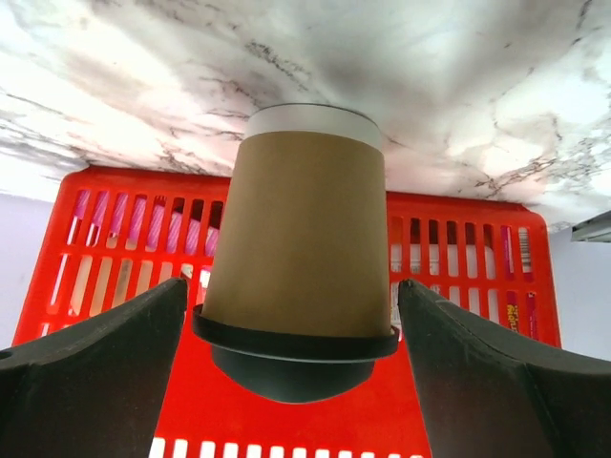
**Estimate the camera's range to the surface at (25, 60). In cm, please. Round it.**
Approximately 13cm.

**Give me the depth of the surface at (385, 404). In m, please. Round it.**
Approximately 0.26m.

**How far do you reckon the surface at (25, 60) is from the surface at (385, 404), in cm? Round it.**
Best guess: 27cm.

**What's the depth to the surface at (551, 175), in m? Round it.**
Its depth is about 0.21m.

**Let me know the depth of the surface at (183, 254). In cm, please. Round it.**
Somewhere near 27cm.

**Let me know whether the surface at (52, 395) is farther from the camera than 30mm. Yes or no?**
yes

